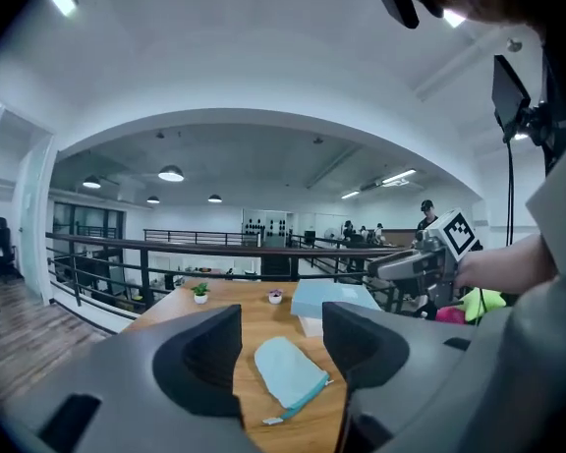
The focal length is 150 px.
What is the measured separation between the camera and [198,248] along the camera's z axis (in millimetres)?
1009

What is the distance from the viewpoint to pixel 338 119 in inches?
45.44

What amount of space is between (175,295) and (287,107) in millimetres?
1567

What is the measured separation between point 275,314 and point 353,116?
1734 millimetres

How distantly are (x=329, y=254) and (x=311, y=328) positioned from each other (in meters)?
0.77

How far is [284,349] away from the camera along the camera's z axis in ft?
1.02

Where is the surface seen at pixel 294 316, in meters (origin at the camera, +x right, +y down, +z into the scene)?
(0.049, 0.384, 0.566)

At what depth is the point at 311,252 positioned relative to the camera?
1.13 metres

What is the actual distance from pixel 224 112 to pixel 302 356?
5.300 ft

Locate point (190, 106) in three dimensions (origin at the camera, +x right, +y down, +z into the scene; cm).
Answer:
(-78.7, -104.2, 94.6)

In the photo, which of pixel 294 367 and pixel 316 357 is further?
pixel 316 357

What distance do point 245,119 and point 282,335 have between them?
61.56 inches

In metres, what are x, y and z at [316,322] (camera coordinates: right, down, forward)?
(0.119, 0.332, 0.449)

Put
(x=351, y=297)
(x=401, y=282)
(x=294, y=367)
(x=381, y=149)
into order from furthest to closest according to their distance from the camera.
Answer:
(x=381, y=149) → (x=351, y=297) → (x=294, y=367) → (x=401, y=282)

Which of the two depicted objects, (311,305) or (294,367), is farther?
(311,305)

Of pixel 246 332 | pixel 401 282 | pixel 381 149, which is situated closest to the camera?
pixel 401 282

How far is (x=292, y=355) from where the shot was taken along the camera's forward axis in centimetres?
30.5

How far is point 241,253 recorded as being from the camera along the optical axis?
1054mm

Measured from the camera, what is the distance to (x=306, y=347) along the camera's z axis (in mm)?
388

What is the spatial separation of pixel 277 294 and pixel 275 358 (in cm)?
37.5

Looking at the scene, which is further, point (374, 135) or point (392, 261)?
point (374, 135)

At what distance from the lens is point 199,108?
3.154ft

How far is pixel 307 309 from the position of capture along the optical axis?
1.546ft
